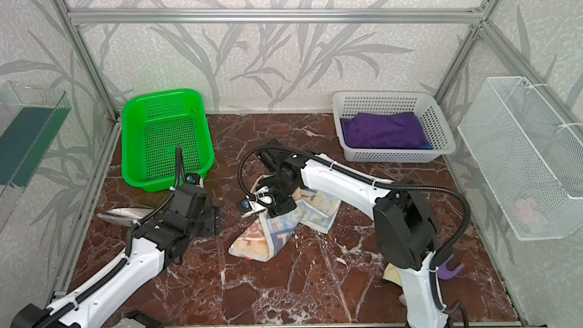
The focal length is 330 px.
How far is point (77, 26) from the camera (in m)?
0.98
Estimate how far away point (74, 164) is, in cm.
103.7
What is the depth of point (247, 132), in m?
1.19
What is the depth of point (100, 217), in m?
0.97
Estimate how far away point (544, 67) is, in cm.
79.6
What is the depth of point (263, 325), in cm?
79.7
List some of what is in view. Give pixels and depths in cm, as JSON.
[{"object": "purple towel", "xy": [400, 129], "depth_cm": 115.2}, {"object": "white plastic basket", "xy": [423, 104], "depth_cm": 117.1}]
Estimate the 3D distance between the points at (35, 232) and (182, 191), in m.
0.49
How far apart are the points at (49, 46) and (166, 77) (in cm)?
35.6
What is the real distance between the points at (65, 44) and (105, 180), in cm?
42.8
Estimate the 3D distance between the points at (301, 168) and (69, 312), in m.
0.45
